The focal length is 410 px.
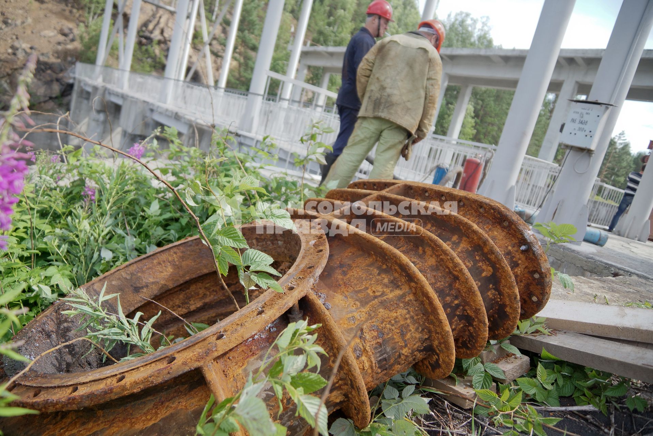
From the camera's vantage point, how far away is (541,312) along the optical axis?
234 cm

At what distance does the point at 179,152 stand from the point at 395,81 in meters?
2.12

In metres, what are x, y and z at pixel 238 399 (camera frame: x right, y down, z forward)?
(-0.24, 0.49, 1.12)

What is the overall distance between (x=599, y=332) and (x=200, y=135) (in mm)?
9609

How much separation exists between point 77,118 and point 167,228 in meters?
24.9

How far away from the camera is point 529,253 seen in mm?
1919

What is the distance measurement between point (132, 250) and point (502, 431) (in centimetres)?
232

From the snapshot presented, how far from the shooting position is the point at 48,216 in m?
2.87

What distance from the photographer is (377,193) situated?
2.29m

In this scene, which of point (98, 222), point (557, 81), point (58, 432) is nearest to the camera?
point (58, 432)

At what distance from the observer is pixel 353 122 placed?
200 inches

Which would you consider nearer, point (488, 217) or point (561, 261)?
point (488, 217)

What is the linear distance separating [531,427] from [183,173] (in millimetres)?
2767

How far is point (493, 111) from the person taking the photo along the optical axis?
53.5 meters

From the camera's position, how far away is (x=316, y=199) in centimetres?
244

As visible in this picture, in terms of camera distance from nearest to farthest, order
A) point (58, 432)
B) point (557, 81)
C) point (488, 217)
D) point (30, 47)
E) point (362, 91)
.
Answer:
point (58, 432) → point (488, 217) → point (362, 91) → point (557, 81) → point (30, 47)

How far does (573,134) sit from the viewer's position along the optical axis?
5.99 meters

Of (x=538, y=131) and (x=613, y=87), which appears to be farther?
(x=538, y=131)

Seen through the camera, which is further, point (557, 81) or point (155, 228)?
point (557, 81)

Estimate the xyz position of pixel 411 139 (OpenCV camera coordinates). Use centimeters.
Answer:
(86, -80, 422)

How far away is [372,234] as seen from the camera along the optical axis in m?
1.99

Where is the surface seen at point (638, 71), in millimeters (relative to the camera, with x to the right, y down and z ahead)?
(9743, -4586, 12930)

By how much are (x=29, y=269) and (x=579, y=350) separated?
2852 millimetres
